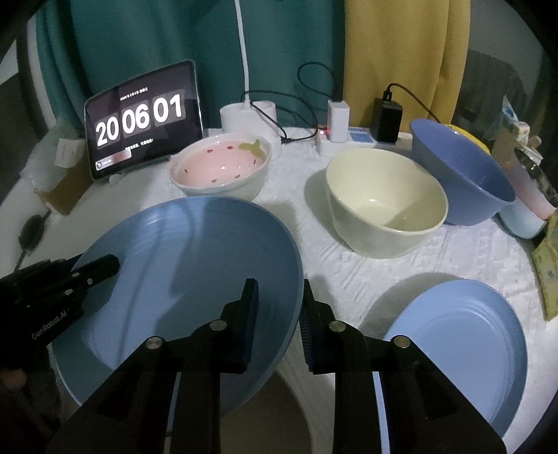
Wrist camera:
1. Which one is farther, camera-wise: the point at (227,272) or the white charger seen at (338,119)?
The white charger seen at (338,119).
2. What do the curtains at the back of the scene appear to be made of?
The curtains appear to be made of fabric.
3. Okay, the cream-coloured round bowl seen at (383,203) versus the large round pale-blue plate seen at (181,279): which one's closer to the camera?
The large round pale-blue plate.
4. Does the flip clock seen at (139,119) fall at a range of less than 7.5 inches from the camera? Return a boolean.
False
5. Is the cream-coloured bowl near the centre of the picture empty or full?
Empty
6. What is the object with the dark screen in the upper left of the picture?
A digital clock
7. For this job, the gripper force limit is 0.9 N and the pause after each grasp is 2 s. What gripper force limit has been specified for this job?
The specified gripper force limit is 0.9 N.
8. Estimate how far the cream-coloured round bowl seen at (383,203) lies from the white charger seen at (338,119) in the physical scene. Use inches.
5.4 inches.
